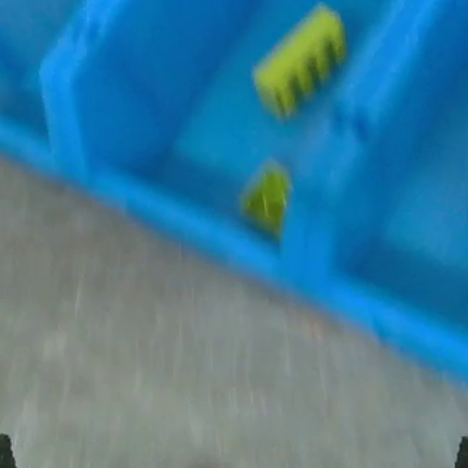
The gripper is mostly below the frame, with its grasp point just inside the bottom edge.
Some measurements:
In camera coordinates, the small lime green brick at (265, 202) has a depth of 33.4 cm.
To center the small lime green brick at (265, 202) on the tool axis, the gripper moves 1.9 cm right and 4.9 cm down.
